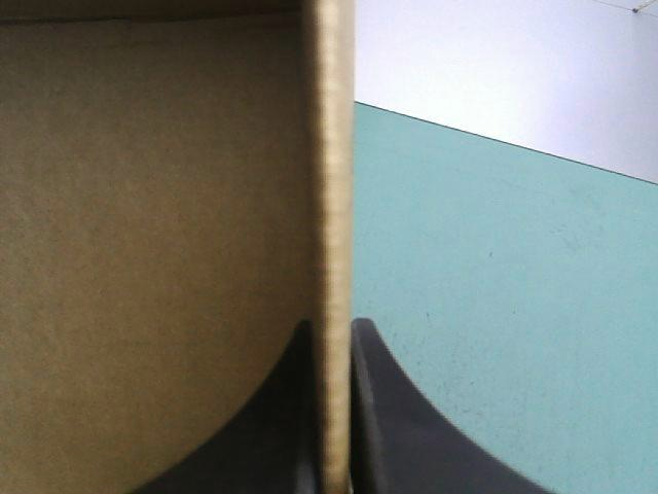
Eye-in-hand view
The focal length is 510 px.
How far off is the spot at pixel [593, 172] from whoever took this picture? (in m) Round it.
0.53 m
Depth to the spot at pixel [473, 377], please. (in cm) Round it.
41 cm
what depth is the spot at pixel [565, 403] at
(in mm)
405 mm
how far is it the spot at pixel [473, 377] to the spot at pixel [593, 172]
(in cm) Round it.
27 cm
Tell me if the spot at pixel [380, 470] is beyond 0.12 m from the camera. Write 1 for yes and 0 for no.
0
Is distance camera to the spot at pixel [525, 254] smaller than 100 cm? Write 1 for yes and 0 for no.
1
